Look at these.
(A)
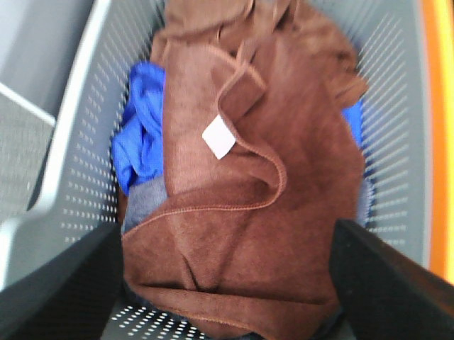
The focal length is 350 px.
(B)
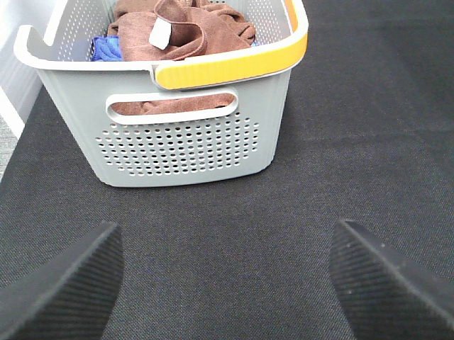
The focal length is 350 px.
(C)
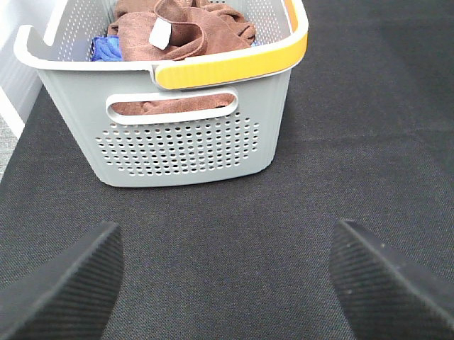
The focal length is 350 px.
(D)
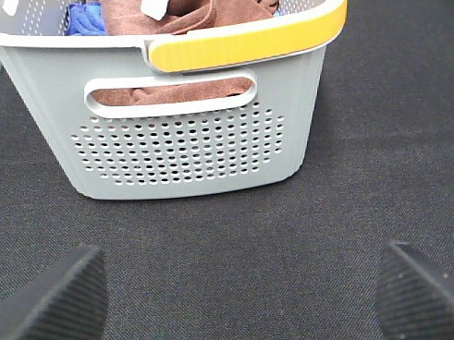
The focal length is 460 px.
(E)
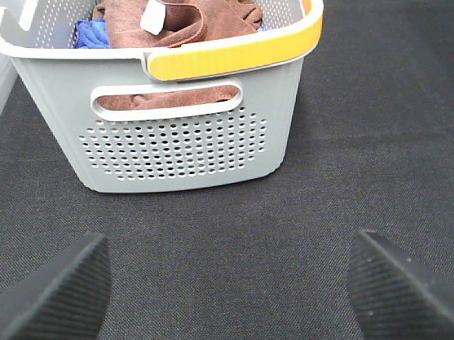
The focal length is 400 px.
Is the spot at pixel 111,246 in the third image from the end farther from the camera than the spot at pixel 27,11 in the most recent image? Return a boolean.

false

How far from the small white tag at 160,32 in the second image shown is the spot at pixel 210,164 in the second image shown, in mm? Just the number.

187

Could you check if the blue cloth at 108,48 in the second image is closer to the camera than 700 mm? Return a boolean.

true

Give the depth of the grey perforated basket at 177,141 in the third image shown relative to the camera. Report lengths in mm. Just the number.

362

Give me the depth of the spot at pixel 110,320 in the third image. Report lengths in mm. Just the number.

331

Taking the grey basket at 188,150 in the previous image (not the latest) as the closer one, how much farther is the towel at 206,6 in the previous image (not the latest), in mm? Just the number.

61

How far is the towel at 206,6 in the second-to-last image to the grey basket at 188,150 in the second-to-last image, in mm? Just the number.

153

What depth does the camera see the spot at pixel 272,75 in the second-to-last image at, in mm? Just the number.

322

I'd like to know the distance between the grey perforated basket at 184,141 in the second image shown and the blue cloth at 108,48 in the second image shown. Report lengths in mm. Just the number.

222

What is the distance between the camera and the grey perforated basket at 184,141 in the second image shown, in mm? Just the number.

363

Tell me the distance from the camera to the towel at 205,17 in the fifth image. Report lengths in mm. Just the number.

422

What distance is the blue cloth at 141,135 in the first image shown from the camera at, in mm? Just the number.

355

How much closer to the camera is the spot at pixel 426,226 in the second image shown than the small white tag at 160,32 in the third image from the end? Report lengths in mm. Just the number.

62

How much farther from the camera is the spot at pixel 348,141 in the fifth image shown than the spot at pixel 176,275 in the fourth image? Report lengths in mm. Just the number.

87

